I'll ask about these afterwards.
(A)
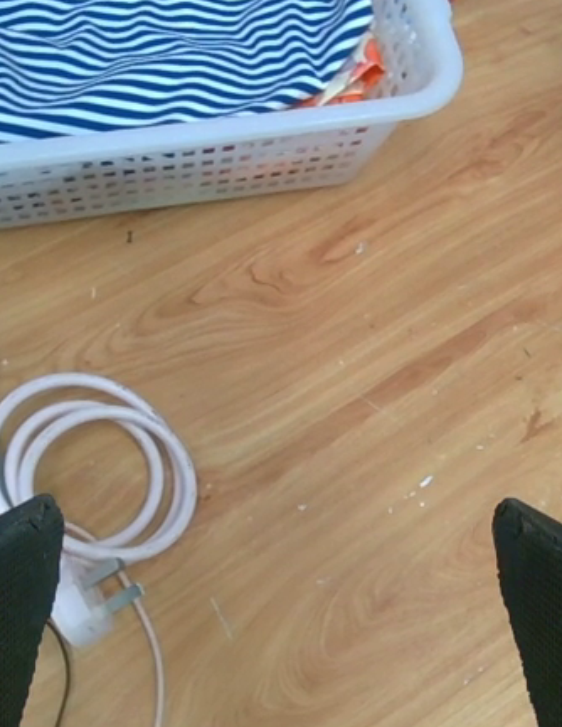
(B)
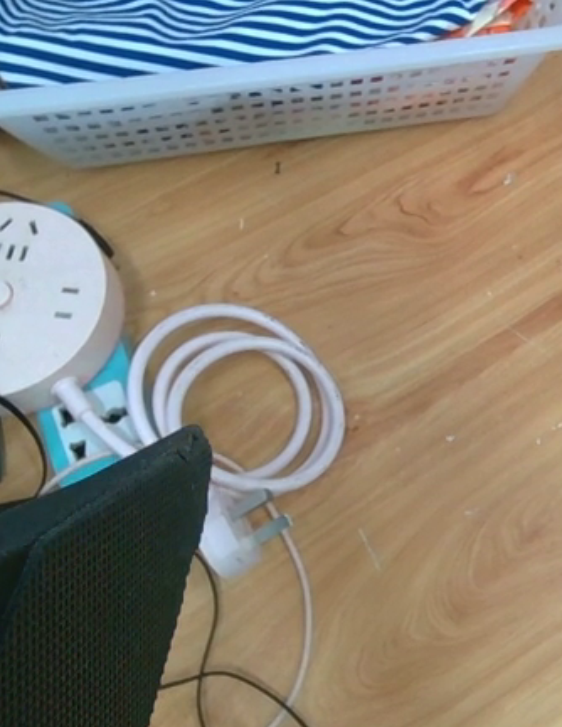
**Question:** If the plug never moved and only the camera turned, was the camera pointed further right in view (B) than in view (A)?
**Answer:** No.

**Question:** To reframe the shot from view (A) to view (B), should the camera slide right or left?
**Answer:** Left.

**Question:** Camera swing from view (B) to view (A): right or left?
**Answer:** Right.

